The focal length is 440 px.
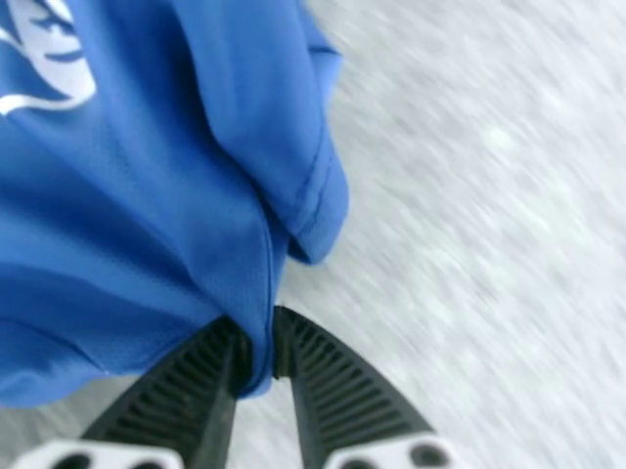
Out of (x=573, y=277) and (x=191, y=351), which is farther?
(x=573, y=277)

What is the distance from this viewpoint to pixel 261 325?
0.383ft

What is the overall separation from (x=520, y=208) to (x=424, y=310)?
6.0cm

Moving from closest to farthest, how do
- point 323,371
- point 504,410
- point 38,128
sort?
point 323,371 < point 38,128 < point 504,410

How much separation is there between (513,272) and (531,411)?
0.054 meters

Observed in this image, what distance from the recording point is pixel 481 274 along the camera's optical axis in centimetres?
17.6

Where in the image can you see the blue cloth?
(117, 194)

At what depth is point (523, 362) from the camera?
17.4cm

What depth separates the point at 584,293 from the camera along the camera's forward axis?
0.184 metres

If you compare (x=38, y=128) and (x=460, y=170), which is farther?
(x=460, y=170)

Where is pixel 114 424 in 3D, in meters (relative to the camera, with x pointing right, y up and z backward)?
(-0.035, -0.035, -0.081)

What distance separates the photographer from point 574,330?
0.182m

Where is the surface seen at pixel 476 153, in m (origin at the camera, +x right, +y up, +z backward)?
(0.069, 0.030, -0.179)

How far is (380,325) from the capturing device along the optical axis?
16.1 centimetres

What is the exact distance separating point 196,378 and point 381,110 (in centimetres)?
12.0

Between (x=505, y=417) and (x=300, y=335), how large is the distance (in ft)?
0.346

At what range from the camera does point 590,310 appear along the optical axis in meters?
0.184

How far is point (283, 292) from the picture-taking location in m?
0.153
